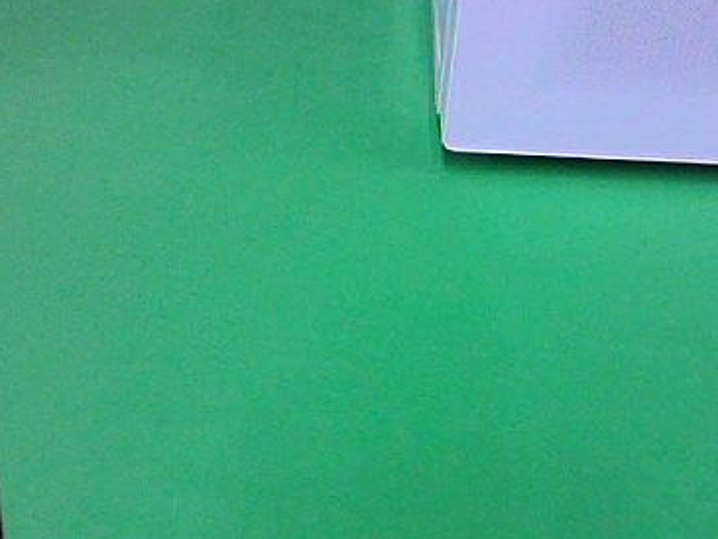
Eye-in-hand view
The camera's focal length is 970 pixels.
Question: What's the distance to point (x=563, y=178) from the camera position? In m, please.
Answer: 0.521 meters.

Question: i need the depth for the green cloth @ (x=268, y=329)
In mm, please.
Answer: 449 millimeters.

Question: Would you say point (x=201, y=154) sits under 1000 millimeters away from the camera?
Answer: Yes.

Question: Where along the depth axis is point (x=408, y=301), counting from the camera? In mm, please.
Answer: 460 millimeters.

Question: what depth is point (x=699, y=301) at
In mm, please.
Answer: 462 millimeters.

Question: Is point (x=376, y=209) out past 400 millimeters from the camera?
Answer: Yes.

